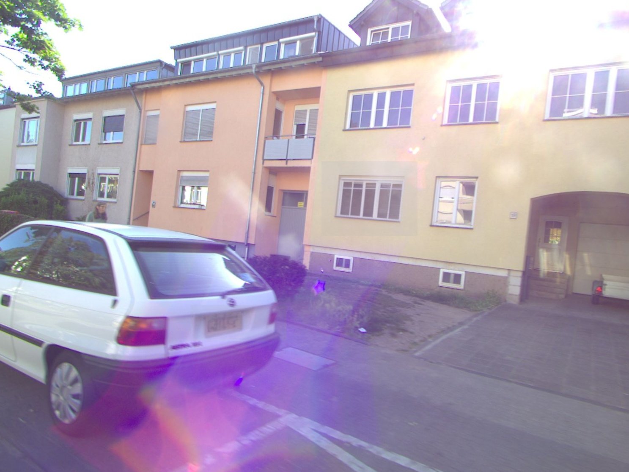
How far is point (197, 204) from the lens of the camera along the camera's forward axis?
65.2 ft

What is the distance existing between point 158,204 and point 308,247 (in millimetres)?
9074

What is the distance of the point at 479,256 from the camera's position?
40.1 ft

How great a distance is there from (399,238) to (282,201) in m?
6.56

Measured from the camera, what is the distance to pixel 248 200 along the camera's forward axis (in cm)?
1768

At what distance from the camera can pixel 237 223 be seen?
17935 millimetres

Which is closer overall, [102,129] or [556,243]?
[556,243]

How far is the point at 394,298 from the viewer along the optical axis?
11070 mm

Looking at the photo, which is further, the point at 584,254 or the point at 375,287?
the point at 584,254

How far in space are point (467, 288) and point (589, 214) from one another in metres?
6.75

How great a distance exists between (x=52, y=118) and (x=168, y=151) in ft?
35.2

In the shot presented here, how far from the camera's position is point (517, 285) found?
11.7m

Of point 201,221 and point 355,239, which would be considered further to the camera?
point 201,221

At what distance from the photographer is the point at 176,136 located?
20561 mm

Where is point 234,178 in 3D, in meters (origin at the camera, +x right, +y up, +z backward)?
(-3.42, 2.37, -18.21)

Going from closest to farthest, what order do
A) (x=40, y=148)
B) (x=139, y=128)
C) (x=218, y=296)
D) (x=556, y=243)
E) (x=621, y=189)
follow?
1. (x=218, y=296)
2. (x=621, y=189)
3. (x=556, y=243)
4. (x=139, y=128)
5. (x=40, y=148)

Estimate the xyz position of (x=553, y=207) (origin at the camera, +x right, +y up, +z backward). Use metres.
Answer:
(9.42, 1.06, -15.96)

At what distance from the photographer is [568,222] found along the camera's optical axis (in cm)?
1579

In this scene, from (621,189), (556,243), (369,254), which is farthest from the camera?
(556,243)

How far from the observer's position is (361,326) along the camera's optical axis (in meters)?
6.97

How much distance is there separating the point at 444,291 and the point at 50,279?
1136 cm

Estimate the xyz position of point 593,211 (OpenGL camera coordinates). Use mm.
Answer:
(10511, 883, -15214)

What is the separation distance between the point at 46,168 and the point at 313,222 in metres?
19.5
